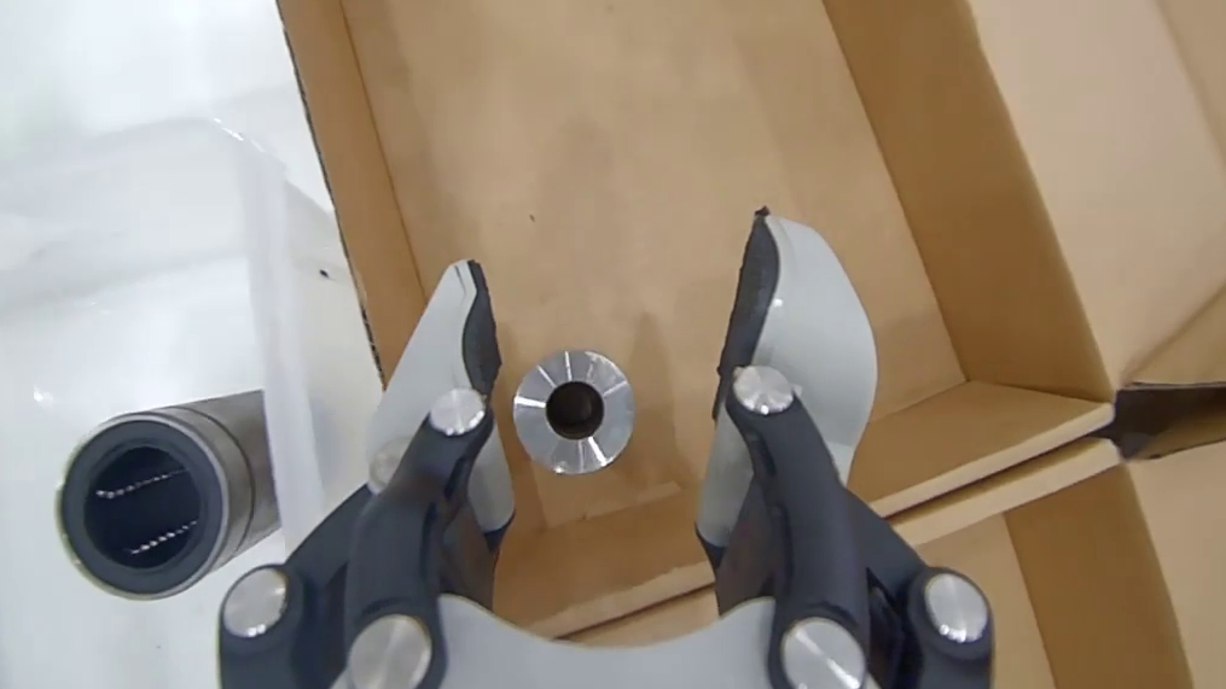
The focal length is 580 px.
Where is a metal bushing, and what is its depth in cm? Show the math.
Pixel: (574, 408)
Endpoints: (573, 350), (573, 473)
Apparent size = 473 - 350 = 123 px
Real size: about 3.7 cm
Depth = focal length * real size / apparent size = 580 * 3.7 / 123 = 17.4 cm
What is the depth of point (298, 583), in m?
0.069
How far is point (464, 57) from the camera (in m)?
0.243
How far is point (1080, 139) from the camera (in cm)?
19.4
